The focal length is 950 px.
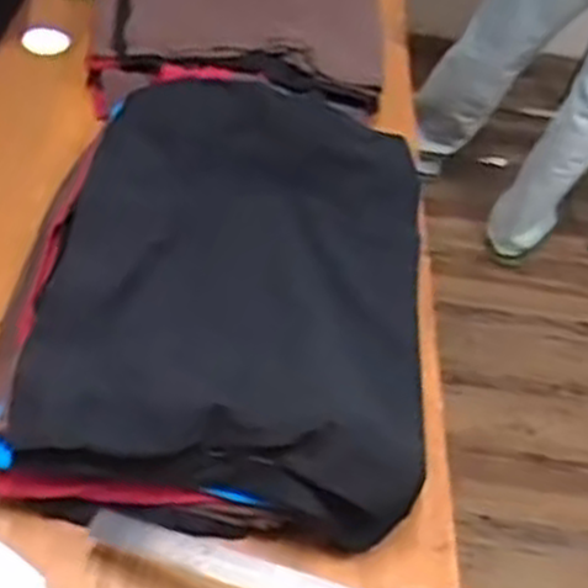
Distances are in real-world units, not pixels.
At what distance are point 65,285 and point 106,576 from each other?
0.26 m

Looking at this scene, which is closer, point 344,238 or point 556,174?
point 344,238

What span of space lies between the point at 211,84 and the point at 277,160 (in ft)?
0.45

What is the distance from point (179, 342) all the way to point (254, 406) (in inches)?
3.74

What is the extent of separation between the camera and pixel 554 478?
191.2 cm

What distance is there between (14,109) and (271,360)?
0.53m

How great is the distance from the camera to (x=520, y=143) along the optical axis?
105.33 inches

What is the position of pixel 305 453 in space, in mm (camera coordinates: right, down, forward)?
(9, 125, 742)

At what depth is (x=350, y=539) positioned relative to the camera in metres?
0.77

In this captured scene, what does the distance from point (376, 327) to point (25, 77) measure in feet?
1.92

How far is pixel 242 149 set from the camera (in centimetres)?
102.3

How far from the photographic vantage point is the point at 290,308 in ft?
2.90

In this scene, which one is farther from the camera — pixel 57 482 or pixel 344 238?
pixel 344 238

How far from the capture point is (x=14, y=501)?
763mm

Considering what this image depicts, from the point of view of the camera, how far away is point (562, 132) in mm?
2164

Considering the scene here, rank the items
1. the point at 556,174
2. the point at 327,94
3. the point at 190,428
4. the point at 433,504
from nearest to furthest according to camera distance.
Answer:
1. the point at 190,428
2. the point at 433,504
3. the point at 327,94
4. the point at 556,174

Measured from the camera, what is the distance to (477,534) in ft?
5.85

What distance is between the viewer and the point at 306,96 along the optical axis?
1139 millimetres

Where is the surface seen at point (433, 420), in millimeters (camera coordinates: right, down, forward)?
(128, 119, 894)

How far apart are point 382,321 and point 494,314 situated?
1339 mm

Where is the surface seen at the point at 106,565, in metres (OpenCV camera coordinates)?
(-0.152, 0.221, 0.749)

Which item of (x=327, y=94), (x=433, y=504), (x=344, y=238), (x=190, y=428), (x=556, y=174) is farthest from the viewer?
(x=556, y=174)

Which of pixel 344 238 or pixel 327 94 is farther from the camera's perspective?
pixel 327 94
